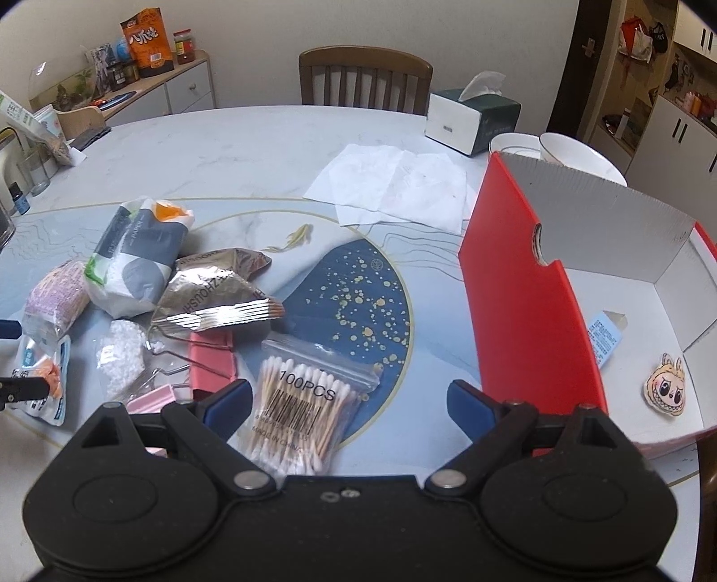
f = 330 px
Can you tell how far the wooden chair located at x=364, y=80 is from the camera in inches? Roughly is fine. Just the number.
38
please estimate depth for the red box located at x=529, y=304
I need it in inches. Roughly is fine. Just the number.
6
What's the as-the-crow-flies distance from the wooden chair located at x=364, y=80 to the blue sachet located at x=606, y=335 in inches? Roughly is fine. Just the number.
44
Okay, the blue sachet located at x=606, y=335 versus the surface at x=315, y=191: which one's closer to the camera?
blue sachet located at x=606, y=335
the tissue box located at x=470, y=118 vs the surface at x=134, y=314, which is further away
tissue box located at x=470, y=118
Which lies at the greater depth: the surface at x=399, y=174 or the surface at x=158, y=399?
surface at x=399, y=174
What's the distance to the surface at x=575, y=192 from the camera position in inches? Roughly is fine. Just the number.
9
